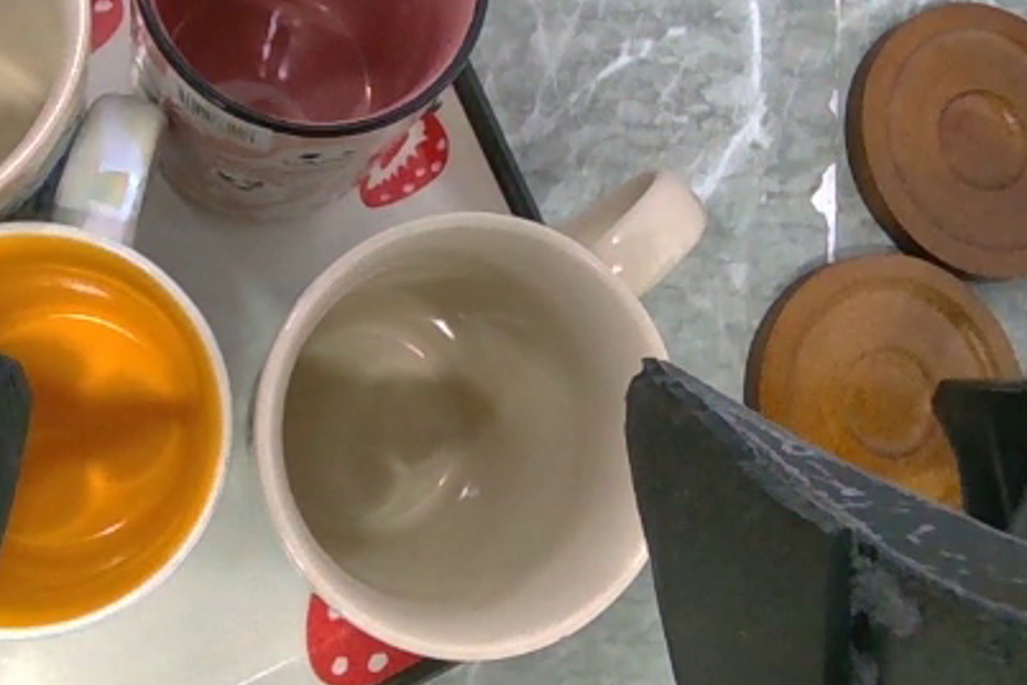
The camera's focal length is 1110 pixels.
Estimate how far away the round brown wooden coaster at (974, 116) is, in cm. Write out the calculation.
Actual size ≈ 10.9 cm
Edges: (977, 3), (977, 277)
Size in pixels = 277 − 3 = 274 px
Depth = focal length × actual size / size in pixels = 1110 × 10.9 / 274 = 44.2 cm
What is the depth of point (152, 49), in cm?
25.9
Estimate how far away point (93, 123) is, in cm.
26.2
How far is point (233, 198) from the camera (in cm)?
33.3
